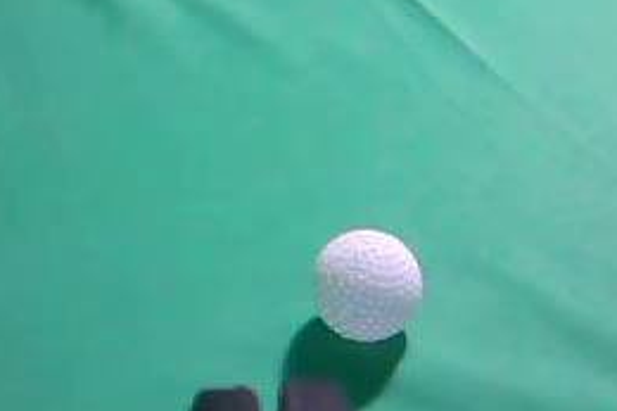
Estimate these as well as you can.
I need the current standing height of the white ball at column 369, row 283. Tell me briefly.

The white ball at column 369, row 283 stands 1.5 inches high.

